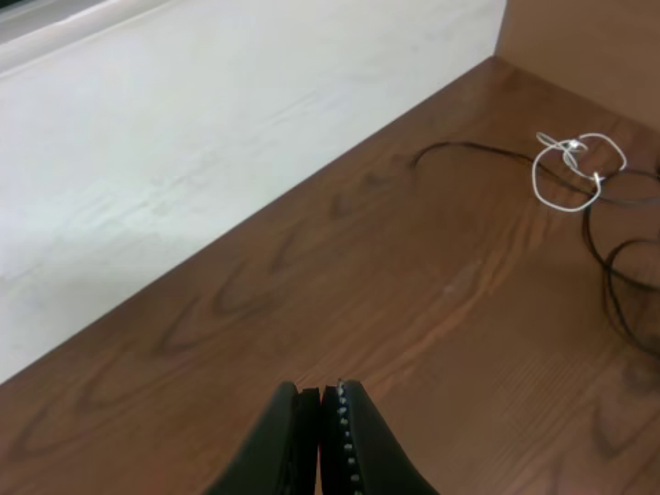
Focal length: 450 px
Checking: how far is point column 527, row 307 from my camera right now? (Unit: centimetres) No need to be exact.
62 centimetres

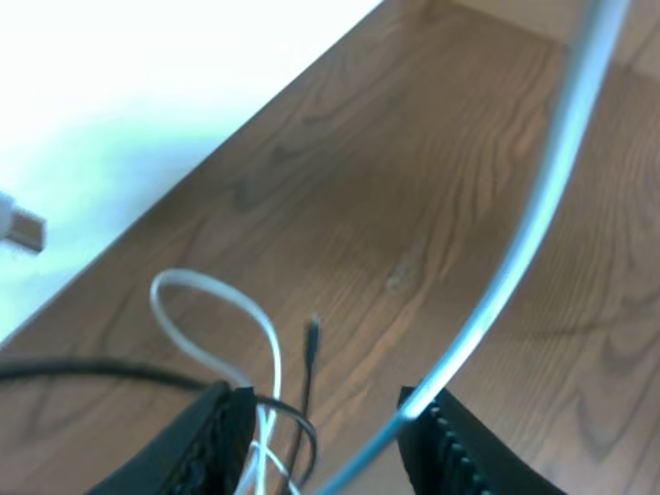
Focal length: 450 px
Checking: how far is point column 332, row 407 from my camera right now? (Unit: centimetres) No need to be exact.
45 centimetres

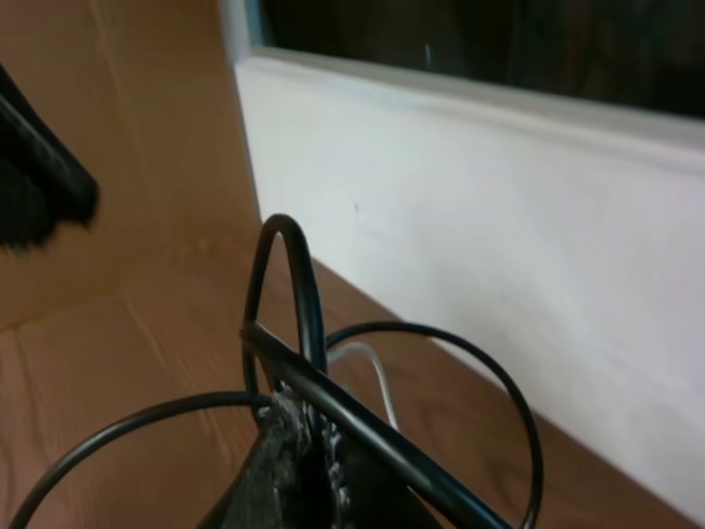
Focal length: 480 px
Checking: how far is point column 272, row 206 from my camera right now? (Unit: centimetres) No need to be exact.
102 centimetres

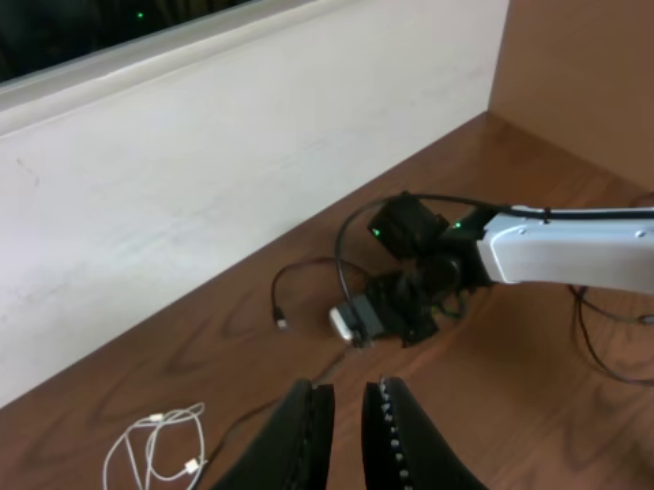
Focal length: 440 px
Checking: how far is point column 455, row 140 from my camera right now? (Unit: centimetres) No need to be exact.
99 centimetres

